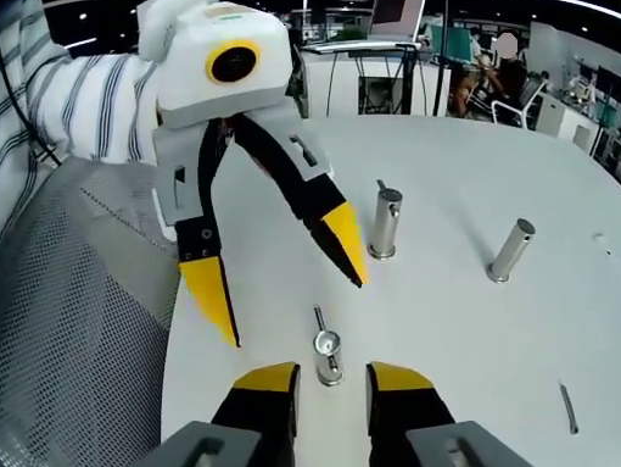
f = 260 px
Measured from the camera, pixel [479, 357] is 149 millimetres away.
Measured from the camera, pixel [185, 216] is 124 millimetres away.
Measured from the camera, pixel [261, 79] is 121 millimetres away.
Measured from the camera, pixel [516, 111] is 1420 millimetres away.
